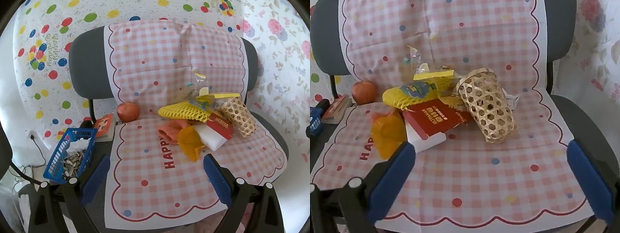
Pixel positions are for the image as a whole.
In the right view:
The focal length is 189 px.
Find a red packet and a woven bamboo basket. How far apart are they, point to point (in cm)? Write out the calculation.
Red packet: at (436, 119), depth ≈ 33.1 cm
Woven bamboo basket: at (488, 111), depth ≈ 33.4 cm
Gap across the image ≈ 9.5 cm
Depth gap = 33.4 - 33.1 = 0.3 cm
Distance = sqrt(gap across the image^2 + depth gap^2) = sqrt(9.5^2 + 0.3^2) = 9.5 cm
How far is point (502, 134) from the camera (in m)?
0.32
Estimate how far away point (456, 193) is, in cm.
26.9
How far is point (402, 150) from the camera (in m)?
0.10
